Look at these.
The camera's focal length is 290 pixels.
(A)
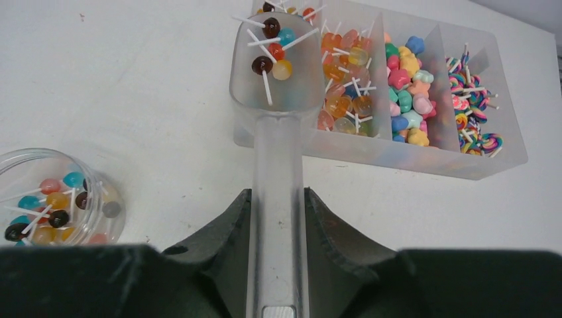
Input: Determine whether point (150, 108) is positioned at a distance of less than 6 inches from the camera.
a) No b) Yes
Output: a) No
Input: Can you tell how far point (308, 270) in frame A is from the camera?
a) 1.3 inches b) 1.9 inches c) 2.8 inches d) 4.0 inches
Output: d) 4.0 inches
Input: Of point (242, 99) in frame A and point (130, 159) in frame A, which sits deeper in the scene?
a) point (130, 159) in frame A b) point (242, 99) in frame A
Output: a) point (130, 159) in frame A
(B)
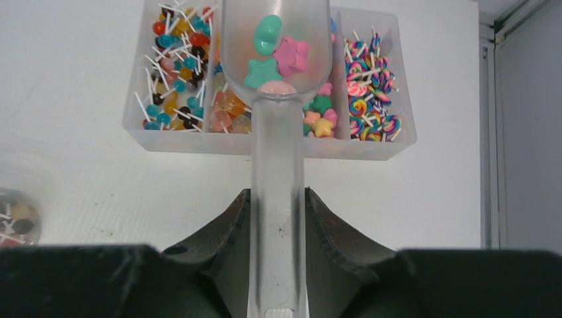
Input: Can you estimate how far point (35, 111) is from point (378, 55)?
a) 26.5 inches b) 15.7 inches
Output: b) 15.7 inches
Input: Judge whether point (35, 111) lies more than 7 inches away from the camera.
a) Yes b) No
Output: a) Yes
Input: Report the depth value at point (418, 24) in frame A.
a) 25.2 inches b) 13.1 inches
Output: b) 13.1 inches
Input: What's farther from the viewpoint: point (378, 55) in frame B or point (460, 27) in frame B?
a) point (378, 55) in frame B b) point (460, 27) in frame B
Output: b) point (460, 27) in frame B
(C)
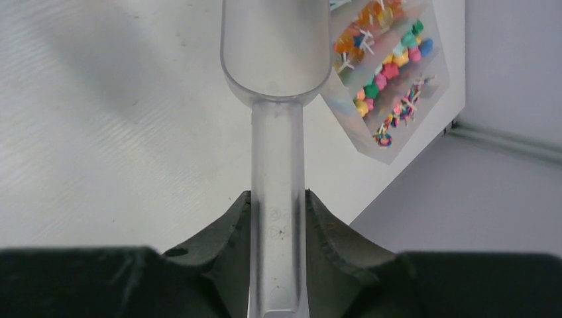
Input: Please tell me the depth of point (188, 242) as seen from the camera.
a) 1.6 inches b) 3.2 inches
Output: b) 3.2 inches
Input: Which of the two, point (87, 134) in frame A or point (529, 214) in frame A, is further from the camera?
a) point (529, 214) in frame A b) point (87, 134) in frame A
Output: a) point (529, 214) in frame A
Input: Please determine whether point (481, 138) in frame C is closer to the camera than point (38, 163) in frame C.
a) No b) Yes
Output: a) No
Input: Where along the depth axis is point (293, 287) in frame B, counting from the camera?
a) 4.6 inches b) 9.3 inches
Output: a) 4.6 inches
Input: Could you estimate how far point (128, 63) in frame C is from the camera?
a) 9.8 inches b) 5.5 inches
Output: a) 9.8 inches
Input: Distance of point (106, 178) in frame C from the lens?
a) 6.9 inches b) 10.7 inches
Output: b) 10.7 inches
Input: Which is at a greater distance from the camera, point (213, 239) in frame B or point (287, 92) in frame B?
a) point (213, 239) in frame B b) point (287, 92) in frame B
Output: b) point (287, 92) in frame B
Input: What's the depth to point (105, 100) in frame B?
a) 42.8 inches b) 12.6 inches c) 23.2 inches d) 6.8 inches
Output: b) 12.6 inches
